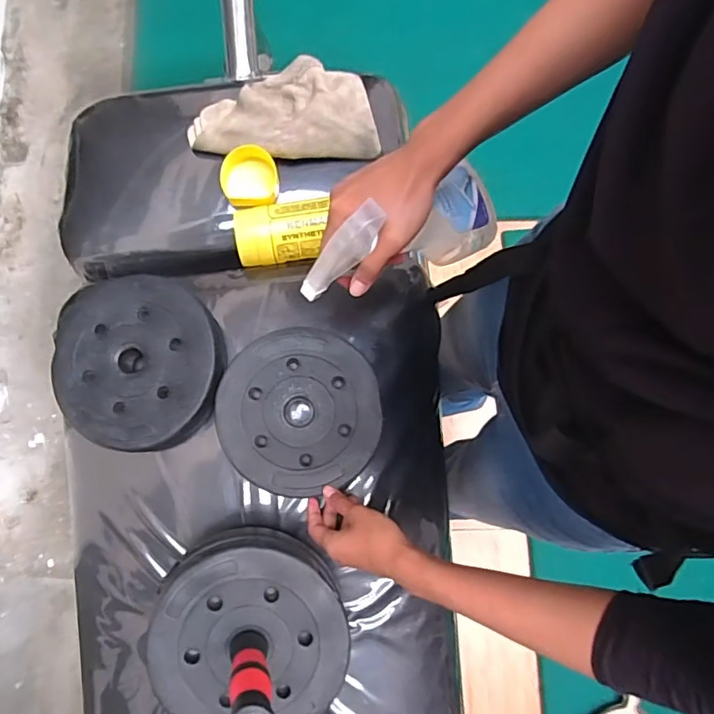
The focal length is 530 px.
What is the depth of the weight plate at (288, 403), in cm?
56.0
